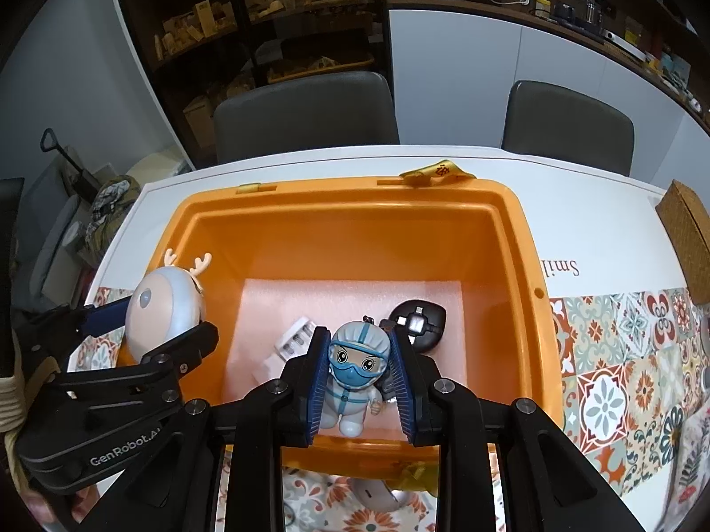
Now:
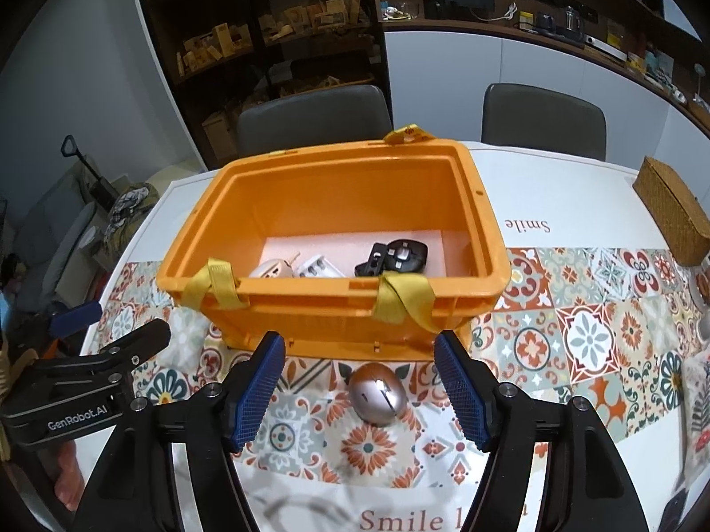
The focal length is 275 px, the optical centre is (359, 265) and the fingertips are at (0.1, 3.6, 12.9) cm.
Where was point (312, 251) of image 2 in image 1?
[301, 304]
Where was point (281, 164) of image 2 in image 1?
[255, 205]
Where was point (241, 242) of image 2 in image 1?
[214, 287]
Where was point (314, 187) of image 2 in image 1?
[302, 233]
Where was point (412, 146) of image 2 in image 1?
[440, 190]
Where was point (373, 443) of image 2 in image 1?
[376, 524]
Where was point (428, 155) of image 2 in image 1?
[462, 202]
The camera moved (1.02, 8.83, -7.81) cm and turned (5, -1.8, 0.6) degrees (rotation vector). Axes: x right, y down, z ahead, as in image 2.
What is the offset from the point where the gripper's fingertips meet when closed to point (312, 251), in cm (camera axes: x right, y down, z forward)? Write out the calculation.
In image 1: (301, 304)
Lens distortion: small
With the camera's turn undone = (301, 304) rotated by (-5, 1.8, -0.6) degrees = (310, 329)
Shift in y = 329 − 251 = 78 px
Pixels from centre = 329 − 265 = 64 px
Depth = (focal length × move down − pixels from centre × move ahead) ÷ shift = (275 × 8.83 − 64 × (-7.81)) ÷ 78 = (2428.25 − (-499.84)) ÷ 78 = 2928.09 ÷ 78 = 37.5 cm
Right of the camera = (x − centre x) × depth ÷ focal length = (312 − 359) × 37.5 ÷ 275 = -6.4 cm
Down from the camera = (y − centre y) × depth ÷ focal length = (251 − 265) × 37.5 ÷ 275 = -1.9 cm
Offset = (right, down, depth) − fingertips = (-6.4, -1.9, 37.5) − (0.1, 3.6, 12.9) = (-6.5, -5.5, 24.6) cm
Between the fingers? no
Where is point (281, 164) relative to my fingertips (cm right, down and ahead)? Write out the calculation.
In image 1: (255, 205)
Lens distortion: too large to triangulate
Depth by eye ≈ 30.1 cm
Right of the camera ≈ -9.3 cm
Down from the camera ≈ -12.0 cm
Offset = (right, down, depth) − fingertips = (-9.3, -12.0, 30.1) − (0.1, 3.6, 12.9) = (-9.4, -15.6, 17.2) cm
Between the fingers? no
